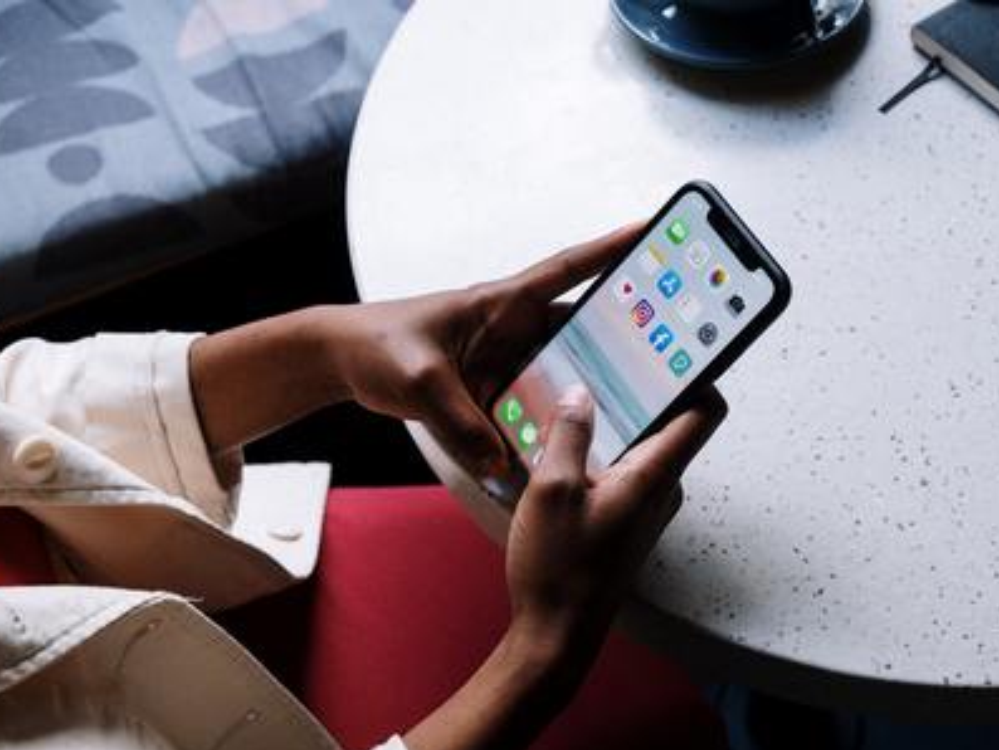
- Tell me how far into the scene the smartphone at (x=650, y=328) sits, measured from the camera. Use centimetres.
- 85.0 centimetres, roughly.
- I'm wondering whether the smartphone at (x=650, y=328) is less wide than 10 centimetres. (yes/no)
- Yes
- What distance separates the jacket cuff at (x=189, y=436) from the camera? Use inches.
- I'd estimate 37.6 inches.
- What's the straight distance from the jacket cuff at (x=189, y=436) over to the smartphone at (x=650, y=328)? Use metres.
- About 0.251 metres, straight-line.
